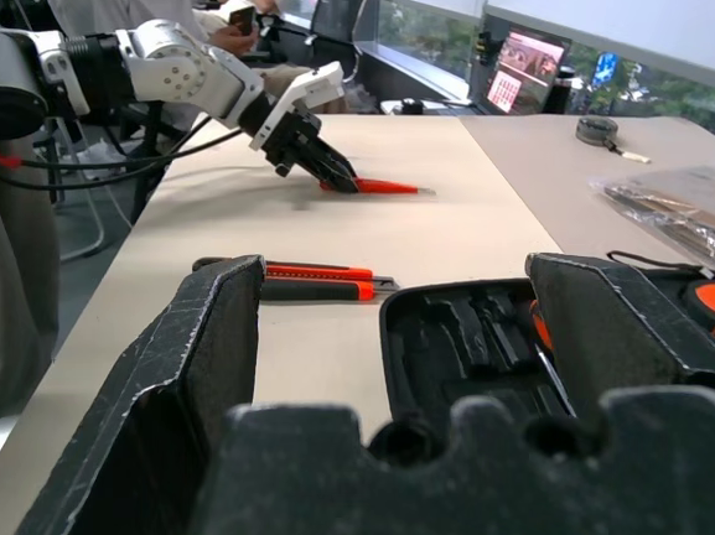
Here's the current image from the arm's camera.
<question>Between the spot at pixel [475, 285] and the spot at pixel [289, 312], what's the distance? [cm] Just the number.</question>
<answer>13.3</answer>
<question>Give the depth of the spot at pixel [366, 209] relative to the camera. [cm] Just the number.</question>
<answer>49.4</answer>
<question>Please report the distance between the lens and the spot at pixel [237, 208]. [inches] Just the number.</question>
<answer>18.7</answer>
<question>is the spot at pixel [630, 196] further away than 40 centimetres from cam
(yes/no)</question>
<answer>Yes</answer>
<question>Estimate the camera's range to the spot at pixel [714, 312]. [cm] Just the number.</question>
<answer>31.0</answer>
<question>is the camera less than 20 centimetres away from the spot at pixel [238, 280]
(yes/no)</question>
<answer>Yes</answer>
